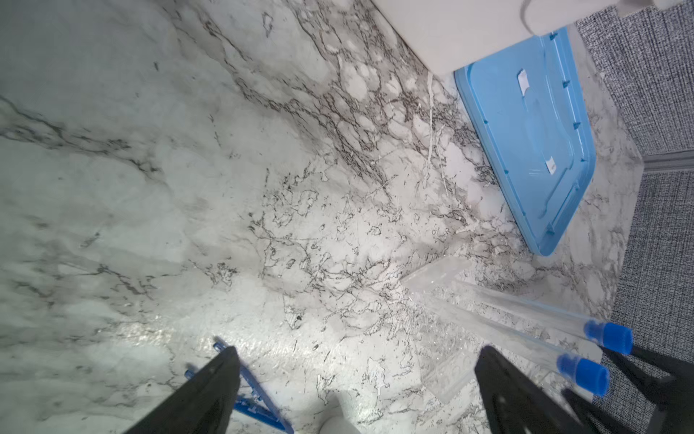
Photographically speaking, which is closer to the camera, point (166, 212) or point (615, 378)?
point (166, 212)

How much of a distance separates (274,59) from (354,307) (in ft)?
0.71

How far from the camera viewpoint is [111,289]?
0.512 feet

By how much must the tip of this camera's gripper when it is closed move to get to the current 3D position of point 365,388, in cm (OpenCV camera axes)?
(1.1, 11.4, 16.4)

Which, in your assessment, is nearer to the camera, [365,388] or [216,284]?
[216,284]

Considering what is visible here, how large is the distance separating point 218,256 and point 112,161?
84 mm

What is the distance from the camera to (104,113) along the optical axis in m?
0.15

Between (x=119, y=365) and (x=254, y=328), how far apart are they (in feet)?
0.27

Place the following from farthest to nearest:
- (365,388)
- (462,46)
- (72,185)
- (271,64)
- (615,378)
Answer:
(615,378) → (365,388) → (462,46) → (271,64) → (72,185)

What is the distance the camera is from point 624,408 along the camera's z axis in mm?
584

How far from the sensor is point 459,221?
312mm

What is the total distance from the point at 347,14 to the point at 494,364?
10.49 inches

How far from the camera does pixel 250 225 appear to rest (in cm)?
19.3

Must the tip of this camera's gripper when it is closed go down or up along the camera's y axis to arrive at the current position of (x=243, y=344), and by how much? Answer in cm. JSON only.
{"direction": "down", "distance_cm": 4.2}

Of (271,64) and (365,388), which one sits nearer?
(271,64)

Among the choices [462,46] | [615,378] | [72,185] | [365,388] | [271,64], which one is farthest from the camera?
[615,378]

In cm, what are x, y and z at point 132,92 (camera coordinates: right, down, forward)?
(-14.3, -7.8, 15.5)

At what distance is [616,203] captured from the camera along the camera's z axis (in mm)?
567

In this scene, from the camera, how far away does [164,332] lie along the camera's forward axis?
0.17 meters

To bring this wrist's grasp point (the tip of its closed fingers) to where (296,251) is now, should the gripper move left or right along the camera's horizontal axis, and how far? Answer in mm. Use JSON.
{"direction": "left", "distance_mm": 52}

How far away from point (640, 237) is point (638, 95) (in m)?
0.36

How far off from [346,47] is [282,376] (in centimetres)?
28.3

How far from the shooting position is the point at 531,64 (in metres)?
0.35

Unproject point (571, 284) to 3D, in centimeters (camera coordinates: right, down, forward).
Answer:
(42.6, 11.4, 48.0)

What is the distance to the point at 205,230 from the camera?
178 mm

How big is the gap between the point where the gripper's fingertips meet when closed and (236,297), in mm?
136

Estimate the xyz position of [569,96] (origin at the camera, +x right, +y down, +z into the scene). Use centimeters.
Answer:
(36.0, -20.1, 41.1)
